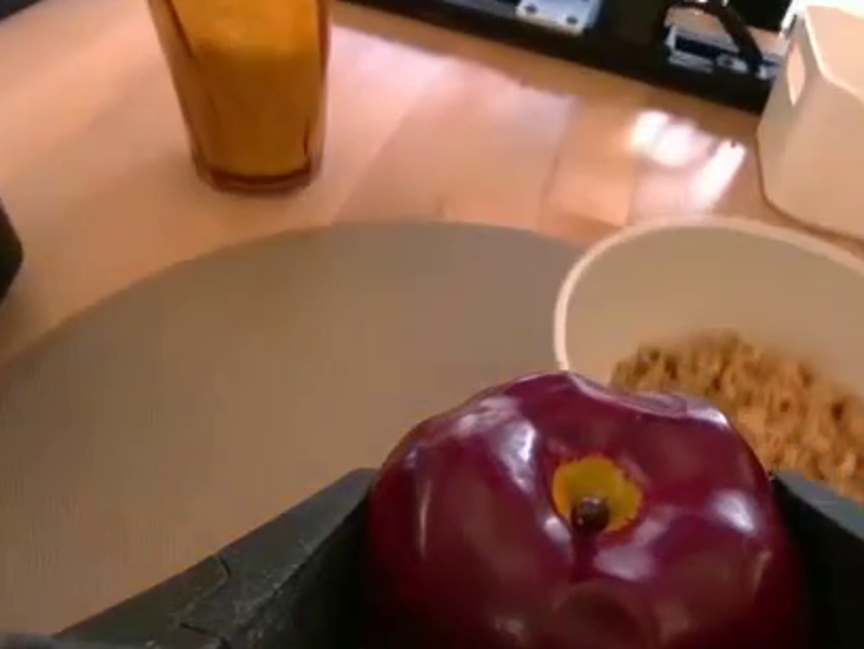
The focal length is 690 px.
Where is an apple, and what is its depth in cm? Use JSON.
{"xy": [588, 616], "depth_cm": 7.6}
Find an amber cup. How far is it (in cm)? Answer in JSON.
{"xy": [239, 34], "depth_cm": 27.1}
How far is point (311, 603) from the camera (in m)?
0.08
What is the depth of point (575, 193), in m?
0.38
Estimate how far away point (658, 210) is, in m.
0.39
